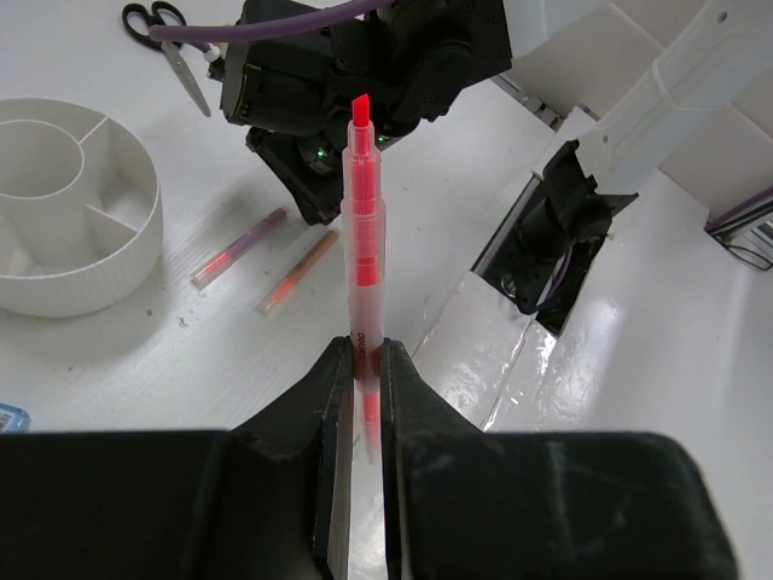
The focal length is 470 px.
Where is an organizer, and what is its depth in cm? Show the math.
Location: (81, 222)
Edge pixels: (81, 106), (81, 313)
Span in the image = 313 - 106 = 207 px
True span ≈ 15.4 cm
Depth = focal length × true span / span in the image = 470 × 15.4 / 207 = 35.0 cm
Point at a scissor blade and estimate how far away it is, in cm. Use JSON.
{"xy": [173, 54], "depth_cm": 50.8}
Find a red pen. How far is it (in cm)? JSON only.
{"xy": [364, 212], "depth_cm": 10.4}
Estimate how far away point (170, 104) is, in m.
0.48
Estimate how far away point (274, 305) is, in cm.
43.8
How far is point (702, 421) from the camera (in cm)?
56.0
